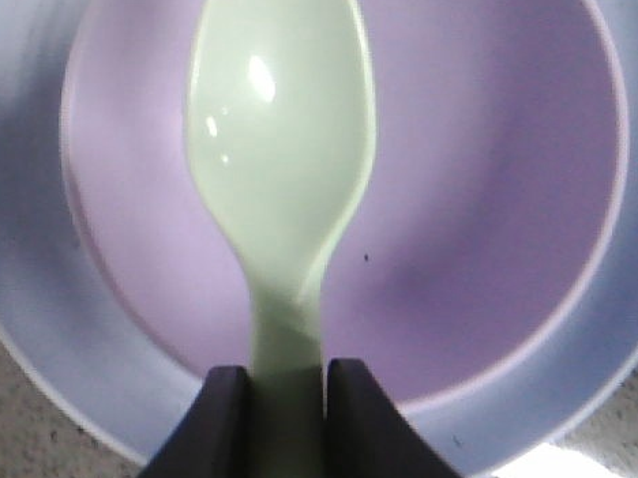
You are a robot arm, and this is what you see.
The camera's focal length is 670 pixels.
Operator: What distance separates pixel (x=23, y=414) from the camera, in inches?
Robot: approximately 8.4in
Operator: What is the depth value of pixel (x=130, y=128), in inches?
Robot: approximately 7.3in
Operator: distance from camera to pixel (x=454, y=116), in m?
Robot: approximately 0.209m
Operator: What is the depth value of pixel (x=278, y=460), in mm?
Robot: approximately 108mm
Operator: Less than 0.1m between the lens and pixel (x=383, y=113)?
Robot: no
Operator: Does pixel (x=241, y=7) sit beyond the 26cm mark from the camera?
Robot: no
